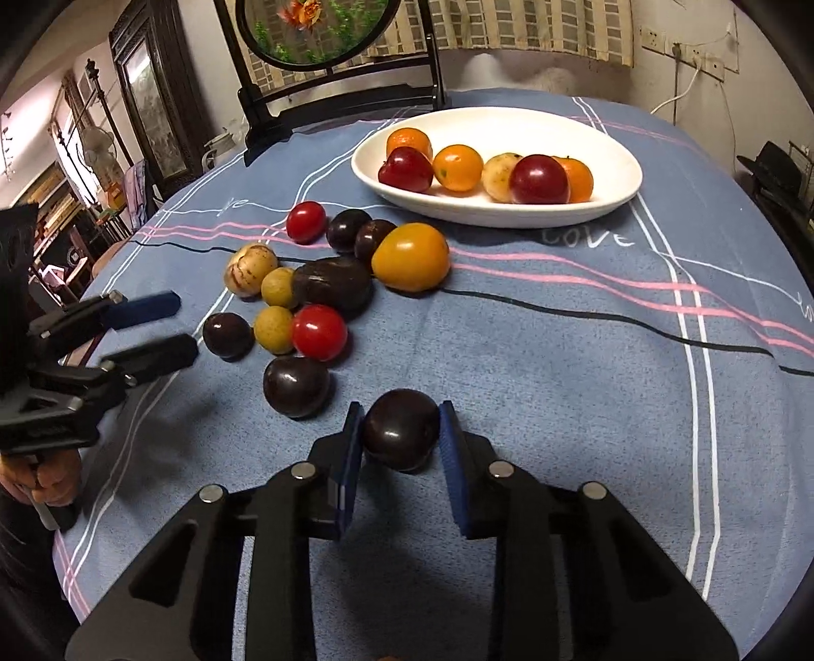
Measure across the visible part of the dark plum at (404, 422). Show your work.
True size ≈ 3.1 cm
Edge pixels: (383, 466), (420, 391)
Size in the image = √((420 − 383)² + (466 − 391)²) = 84 px
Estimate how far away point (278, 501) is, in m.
0.064
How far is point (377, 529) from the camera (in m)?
0.100
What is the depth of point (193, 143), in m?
1.047
